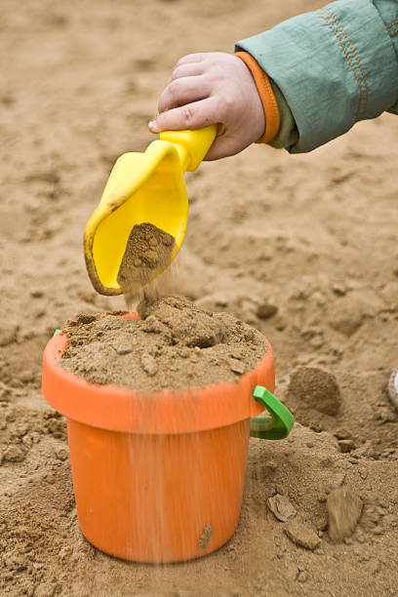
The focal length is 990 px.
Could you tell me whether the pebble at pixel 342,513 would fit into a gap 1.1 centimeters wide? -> No
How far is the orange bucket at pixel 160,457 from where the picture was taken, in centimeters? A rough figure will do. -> 62 centimeters
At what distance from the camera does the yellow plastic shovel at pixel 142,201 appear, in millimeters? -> 714 millimeters
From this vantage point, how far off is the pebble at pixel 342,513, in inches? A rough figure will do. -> 26 inches
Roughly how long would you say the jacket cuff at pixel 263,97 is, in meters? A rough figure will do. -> 0.07 meters
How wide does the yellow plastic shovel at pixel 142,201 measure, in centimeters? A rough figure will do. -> 6 centimeters
